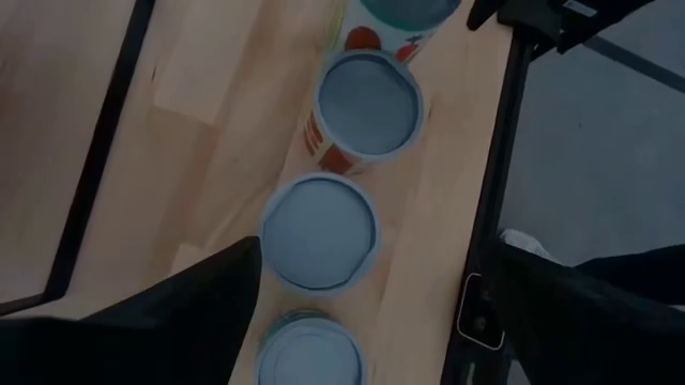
Q1. What is the distance that the fingertips are from the can? Reply in plain English.
A1. About 3.2 inches from the can.

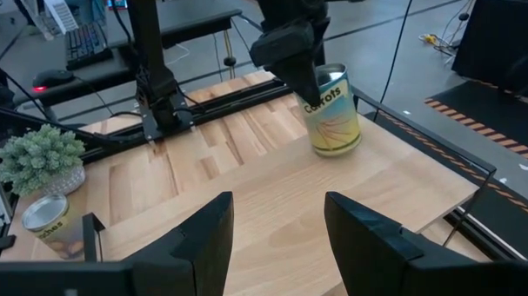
Q2. What is the distance that the fingertips are from the yellow-labelled can? Reply in plain English.
A2. About 10.1 inches from the yellow-labelled can.

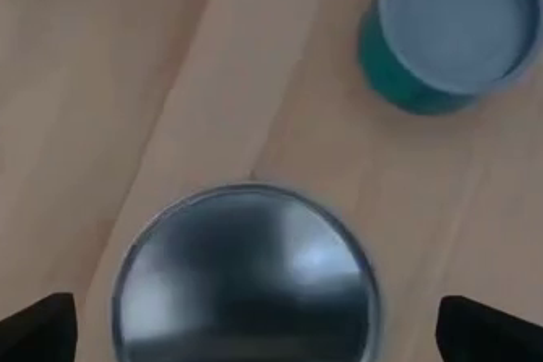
Q3. What is the distance that the fingertips are from the silvery can located at (245, 315)? Reply in plain English.
A3. About 0.8 inches from the silvery can located at (245, 315).

